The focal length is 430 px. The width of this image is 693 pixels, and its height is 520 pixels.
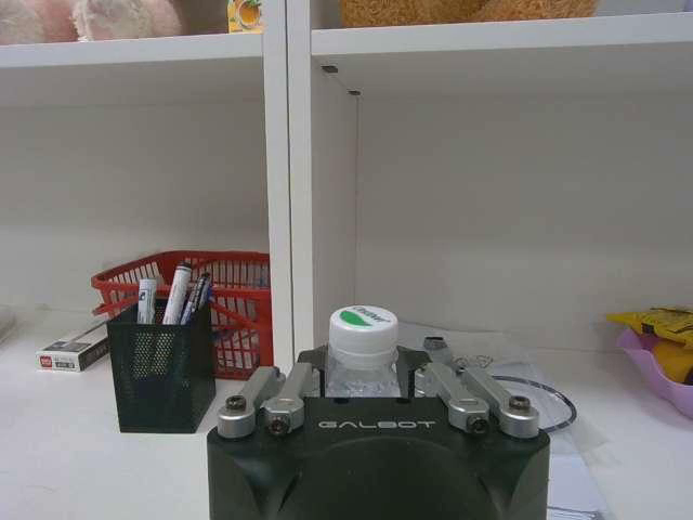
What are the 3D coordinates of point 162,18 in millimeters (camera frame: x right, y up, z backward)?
(-167, 229, -394)

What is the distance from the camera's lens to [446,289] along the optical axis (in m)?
0.589

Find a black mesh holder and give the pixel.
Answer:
(161, 369)

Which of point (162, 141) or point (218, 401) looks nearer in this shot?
point (218, 401)

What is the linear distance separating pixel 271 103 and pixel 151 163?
0.366 metres

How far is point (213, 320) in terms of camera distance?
0.463m

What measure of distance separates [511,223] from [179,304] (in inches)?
16.39

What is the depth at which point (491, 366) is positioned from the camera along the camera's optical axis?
47.0 centimetres

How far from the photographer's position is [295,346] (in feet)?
1.255

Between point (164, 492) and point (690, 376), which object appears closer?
point (164, 492)

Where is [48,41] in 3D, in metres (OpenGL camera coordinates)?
(-0.286, 0.217, -0.411)

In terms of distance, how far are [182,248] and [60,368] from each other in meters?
0.227

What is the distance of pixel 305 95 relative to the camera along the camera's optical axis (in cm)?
32.9

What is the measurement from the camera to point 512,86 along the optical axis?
17.15 inches

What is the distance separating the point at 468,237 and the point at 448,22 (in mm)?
269

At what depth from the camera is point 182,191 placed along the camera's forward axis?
0.625 m

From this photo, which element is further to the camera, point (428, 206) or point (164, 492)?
point (428, 206)

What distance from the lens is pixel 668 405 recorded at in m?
0.441
